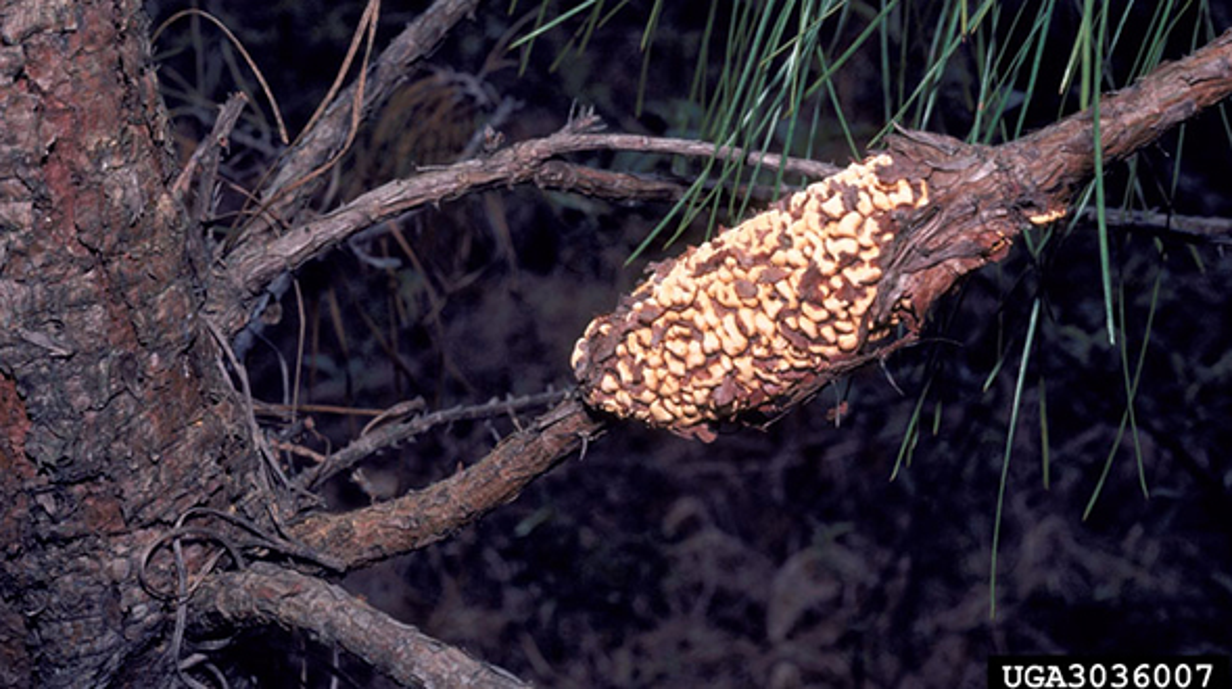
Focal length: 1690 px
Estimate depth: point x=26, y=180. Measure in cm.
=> 34.6
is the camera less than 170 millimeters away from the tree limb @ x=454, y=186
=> No.
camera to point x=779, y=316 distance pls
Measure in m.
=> 0.328
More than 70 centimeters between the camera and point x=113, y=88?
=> No.
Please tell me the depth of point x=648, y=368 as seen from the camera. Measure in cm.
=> 34.5
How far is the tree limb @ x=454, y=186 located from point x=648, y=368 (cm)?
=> 9.4
